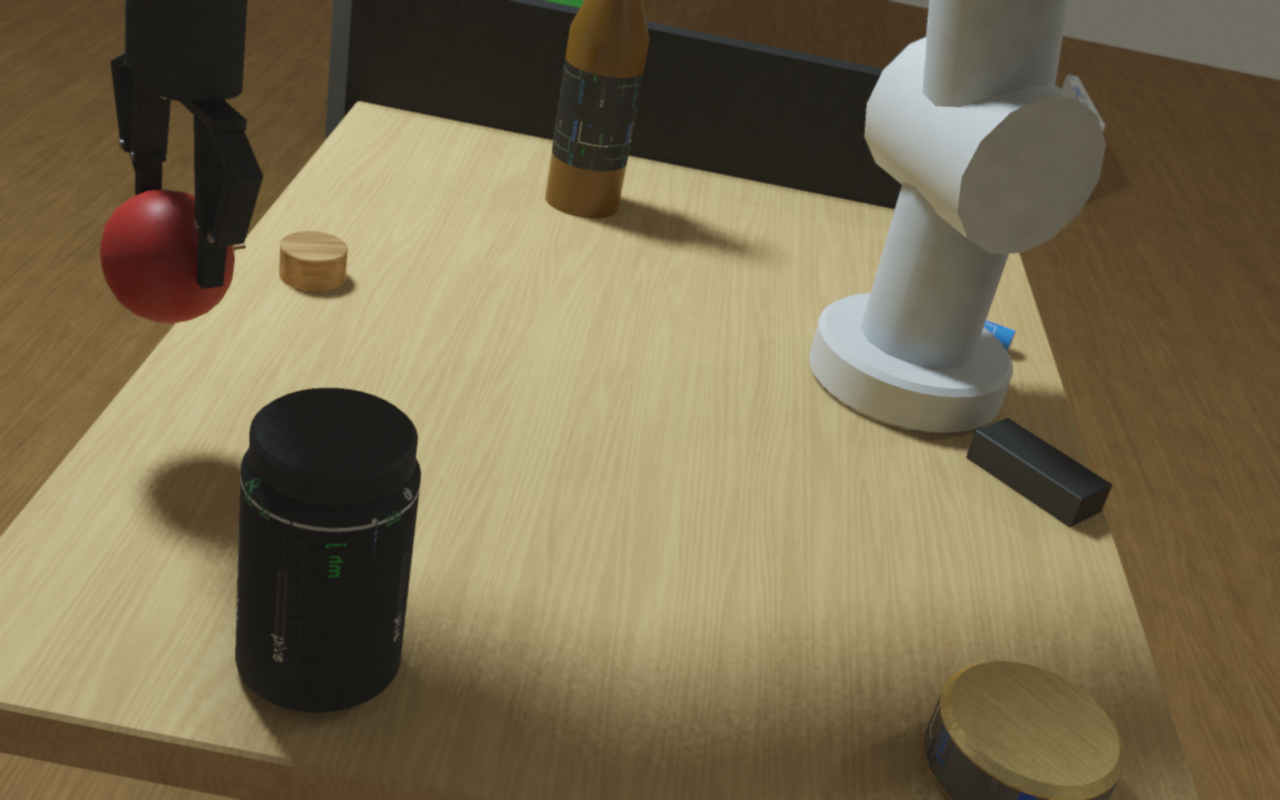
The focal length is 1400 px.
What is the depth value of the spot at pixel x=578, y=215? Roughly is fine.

109 centimetres.

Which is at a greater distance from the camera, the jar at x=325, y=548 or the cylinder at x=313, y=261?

The cylinder.

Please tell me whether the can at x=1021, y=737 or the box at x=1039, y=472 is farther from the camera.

The box.

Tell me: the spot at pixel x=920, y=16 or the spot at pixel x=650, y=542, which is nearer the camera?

The spot at pixel x=650, y=542.

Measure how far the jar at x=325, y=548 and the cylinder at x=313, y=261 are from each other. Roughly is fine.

39 centimetres.

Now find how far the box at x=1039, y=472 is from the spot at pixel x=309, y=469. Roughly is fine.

48 centimetres.

